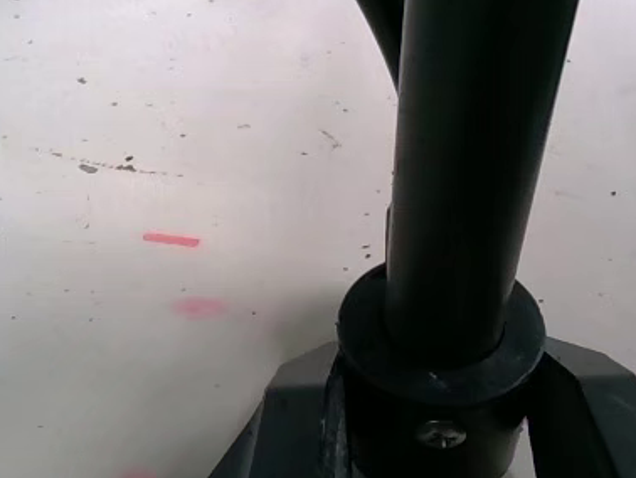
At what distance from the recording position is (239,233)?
132 mm

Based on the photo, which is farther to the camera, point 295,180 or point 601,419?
point 295,180

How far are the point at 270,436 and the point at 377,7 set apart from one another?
54 mm

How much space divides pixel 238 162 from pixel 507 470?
8.7 cm

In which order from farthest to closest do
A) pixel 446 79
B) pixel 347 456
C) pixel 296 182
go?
1. pixel 296 182
2. pixel 347 456
3. pixel 446 79

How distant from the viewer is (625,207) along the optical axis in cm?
13.9

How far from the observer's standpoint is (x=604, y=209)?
0.453ft

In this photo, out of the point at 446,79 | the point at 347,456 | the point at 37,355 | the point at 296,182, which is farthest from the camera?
the point at 296,182

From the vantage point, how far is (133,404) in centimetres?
10.3

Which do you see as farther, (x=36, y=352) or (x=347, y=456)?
(x=36, y=352)

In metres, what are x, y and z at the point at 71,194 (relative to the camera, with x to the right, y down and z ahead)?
(-0.050, -0.009, 0.140)

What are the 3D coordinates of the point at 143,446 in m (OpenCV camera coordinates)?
(-0.026, 0.031, 0.097)

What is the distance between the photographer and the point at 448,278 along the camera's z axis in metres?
0.074

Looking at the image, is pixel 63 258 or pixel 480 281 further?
pixel 63 258

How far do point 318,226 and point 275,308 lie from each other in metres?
0.024

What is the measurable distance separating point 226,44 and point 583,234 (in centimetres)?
10.9

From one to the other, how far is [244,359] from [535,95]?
6.5cm

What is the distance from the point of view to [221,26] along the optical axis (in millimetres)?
194

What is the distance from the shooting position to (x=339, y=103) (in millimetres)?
167

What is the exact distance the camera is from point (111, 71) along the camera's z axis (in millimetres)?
177

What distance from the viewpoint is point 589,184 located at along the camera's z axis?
0.475 ft

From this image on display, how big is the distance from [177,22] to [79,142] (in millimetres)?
59

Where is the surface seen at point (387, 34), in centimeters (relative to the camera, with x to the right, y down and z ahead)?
(0.9, -2.6, 8.6)
